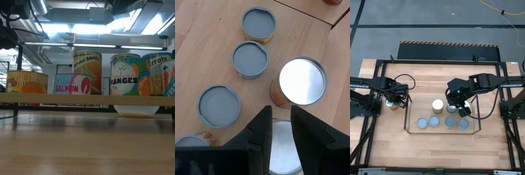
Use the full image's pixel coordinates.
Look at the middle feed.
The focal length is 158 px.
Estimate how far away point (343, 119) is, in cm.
35.4
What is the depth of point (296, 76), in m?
0.21
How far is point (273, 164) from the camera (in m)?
0.19
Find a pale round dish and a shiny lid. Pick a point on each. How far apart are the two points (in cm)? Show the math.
Pale round dish: at (282, 145), depth ≈ 19.4 cm
Shiny lid: at (302, 81), depth ≈ 21.2 cm
Gap in the image plane ≈ 8.5 cm
Depth gap = 21.2 − 19.4 = 1.8 cm
Straight-line distance = √(gap in the image plane² + depth gap²) = √(8.5² + 1.8²) = 8.7 cm
